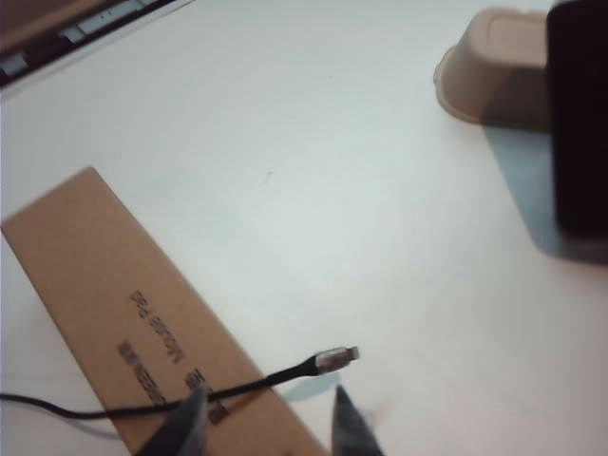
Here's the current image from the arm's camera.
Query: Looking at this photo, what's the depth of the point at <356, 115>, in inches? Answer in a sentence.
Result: The point at <356, 115> sits 15.3 inches from the camera.
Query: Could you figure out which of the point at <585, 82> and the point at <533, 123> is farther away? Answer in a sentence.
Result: Measured from the camera, the farther of the point at <585, 82> and the point at <533, 123> is the point at <533, 123>.
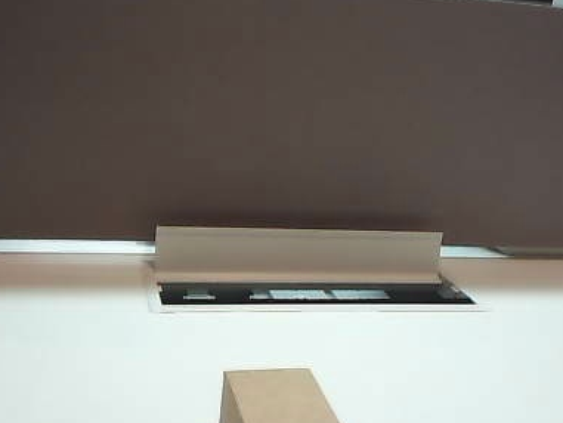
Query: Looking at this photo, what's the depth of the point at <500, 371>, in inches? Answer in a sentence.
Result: The point at <500, 371> sits 26.9 inches from the camera.
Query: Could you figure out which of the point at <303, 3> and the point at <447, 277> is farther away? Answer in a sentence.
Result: Measured from the camera, the farther of the point at <303, 3> and the point at <447, 277> is the point at <447, 277>.
